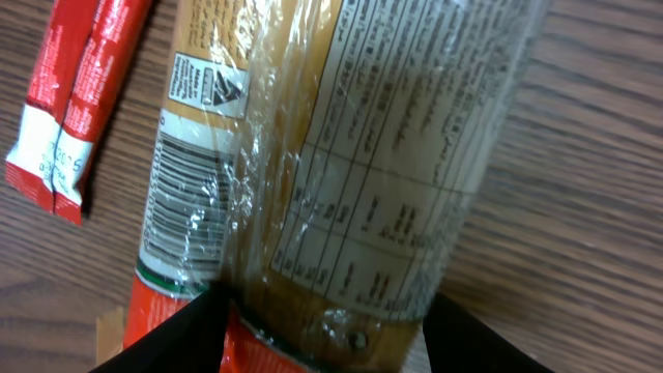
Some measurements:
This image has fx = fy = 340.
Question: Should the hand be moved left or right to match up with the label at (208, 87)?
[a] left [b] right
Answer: [a] left

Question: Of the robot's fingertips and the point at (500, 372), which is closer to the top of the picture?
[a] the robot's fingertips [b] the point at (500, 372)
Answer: [a] the robot's fingertips

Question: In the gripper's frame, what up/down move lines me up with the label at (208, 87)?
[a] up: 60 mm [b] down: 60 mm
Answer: [a] up: 60 mm

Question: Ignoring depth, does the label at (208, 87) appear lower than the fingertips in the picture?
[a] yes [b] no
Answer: [b] no

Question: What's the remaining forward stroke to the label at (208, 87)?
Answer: 6 mm

